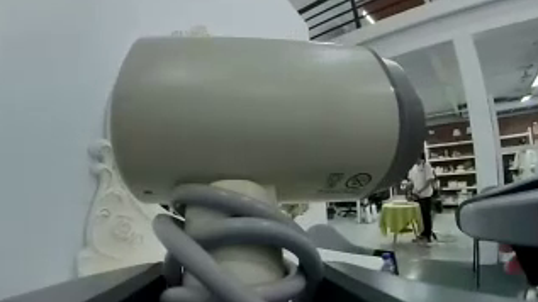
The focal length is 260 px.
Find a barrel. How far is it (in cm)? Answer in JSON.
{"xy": [257, 123], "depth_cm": 9.6}
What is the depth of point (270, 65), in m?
0.100
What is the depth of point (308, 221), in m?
1.263
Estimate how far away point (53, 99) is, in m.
0.578
